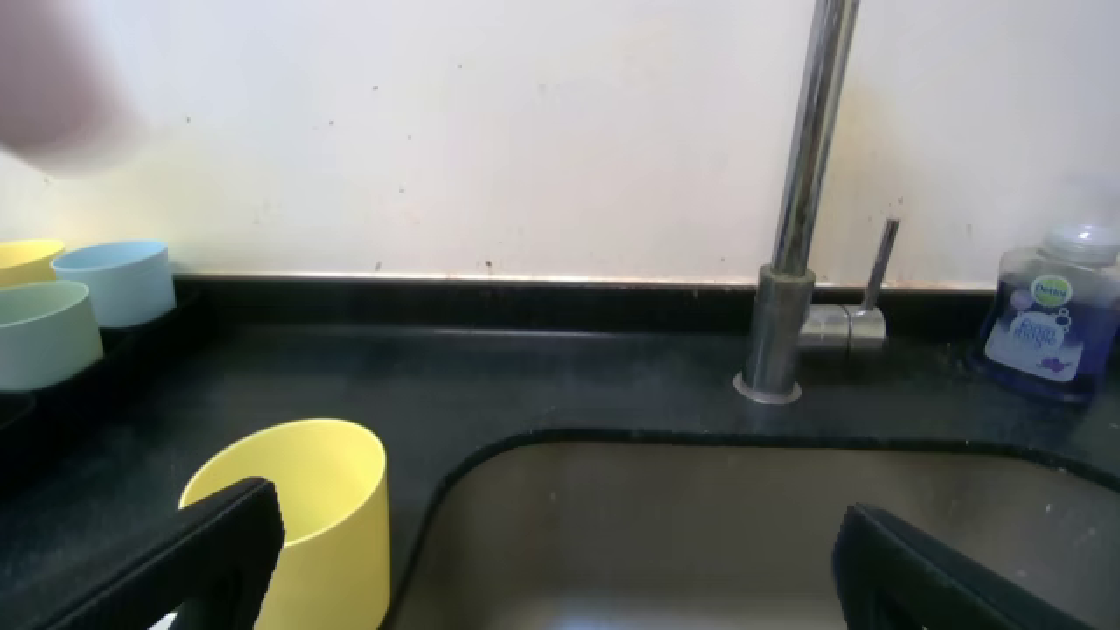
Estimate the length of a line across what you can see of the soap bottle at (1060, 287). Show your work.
Physical size: about 12.7 cm
Edge pixels: (1030, 392), (1079, 224)
Size in pixels = sqrt((1079 - 1030)^2 + (392 - 224)^2) = 175 px
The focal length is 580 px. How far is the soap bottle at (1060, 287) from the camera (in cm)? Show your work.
Distance from the camera = focal length * physical size / size in pixels = 580 * 12.7 / 175 = 42.1 cm
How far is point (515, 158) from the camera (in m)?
0.47
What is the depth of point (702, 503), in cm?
38.2
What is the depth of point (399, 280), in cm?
50.6
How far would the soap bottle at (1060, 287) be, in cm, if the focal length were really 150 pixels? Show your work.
Distance from the camera = focal length * physical size / size in pixels = 150 * 12.7 / 175 = 10.9 cm
